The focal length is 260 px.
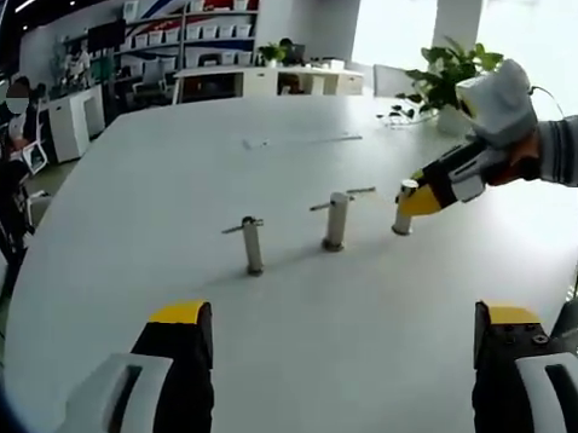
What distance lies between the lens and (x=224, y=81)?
13.837 feet

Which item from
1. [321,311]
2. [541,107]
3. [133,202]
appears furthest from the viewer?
[541,107]

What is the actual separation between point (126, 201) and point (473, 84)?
0.478m

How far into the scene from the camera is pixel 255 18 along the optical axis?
3.887 m

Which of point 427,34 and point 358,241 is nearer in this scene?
point 358,241

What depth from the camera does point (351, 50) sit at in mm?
3697

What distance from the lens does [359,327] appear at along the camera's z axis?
0.665 feet

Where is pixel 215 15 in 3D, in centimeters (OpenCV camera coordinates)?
(-162.1, -369.7, 363.6)

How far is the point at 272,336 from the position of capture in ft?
0.649

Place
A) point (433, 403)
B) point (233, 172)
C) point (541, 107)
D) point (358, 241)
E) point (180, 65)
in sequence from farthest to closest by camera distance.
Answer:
point (180, 65) > point (541, 107) > point (233, 172) > point (358, 241) > point (433, 403)

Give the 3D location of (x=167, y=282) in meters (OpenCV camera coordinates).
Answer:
(-0.127, 0.068, 0.237)

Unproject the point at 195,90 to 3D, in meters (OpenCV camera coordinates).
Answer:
(-1.843, -2.252, 4.140)

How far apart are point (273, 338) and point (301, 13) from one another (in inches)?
231.01

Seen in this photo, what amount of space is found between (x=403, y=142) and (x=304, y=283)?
1.753ft

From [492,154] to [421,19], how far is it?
352.0 cm

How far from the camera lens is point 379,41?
305.9 centimetres

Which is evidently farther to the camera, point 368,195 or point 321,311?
point 368,195

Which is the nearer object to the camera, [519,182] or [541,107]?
[519,182]

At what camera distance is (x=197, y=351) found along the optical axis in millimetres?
76

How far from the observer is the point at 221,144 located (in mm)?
541

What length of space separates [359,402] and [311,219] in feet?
0.745

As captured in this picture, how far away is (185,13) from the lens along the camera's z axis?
3.374m

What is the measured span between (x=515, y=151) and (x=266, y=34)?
17.747 ft
